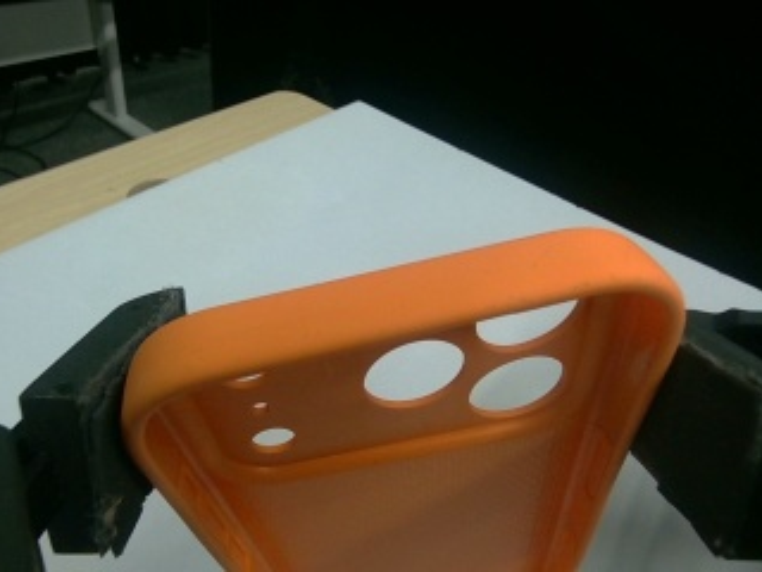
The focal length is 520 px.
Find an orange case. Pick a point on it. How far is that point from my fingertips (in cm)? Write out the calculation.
Where the fingertips would meet: pixel (389, 320), depth: about 11.4 cm
Orange case: pixel (425, 482), depth: about 9.7 cm
Forward = object depth - fingertip depth = 9.7 - 11.4 = -1.7 cm
Right of the fingertips: about 0.5 cm
Down from the fingertips: about 3.0 cm
Total distance = sqrt(forward^2 + right^2 + down^2) = sqrt((-1.7)^2 + 0.5^2 + 3.0^2) = 3.5 cm
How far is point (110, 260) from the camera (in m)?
0.33
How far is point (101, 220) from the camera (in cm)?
34.9
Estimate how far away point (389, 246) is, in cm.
37.7
